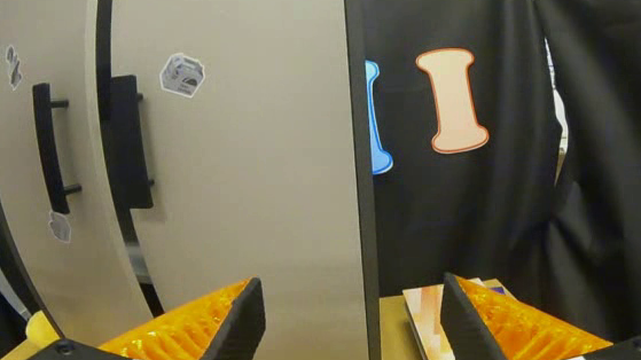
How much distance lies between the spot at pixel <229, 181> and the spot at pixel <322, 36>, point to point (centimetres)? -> ~18.3 cm.
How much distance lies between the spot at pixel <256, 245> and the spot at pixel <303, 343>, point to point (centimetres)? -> ~17.5 cm.
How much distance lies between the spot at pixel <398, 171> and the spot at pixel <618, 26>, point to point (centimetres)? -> ~69.0 cm.
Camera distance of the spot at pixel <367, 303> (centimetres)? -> ~41.0 cm.
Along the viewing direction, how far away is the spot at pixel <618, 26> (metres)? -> ~0.552 m.
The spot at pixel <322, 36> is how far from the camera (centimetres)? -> ~31.5 cm.
